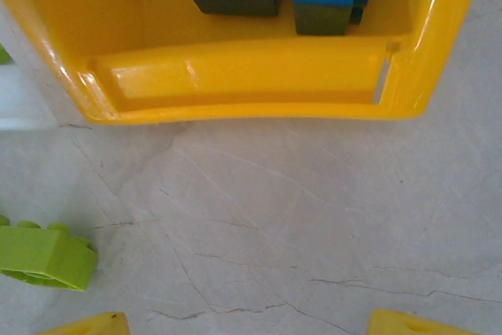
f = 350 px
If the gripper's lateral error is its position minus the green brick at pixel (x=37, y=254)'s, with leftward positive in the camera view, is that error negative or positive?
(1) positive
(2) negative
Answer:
(2)
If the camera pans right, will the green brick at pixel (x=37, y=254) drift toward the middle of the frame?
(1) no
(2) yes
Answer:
(1)
